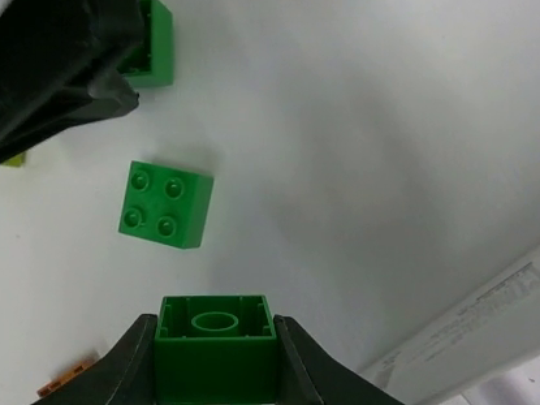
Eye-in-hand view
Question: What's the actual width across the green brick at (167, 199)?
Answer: 35 mm.

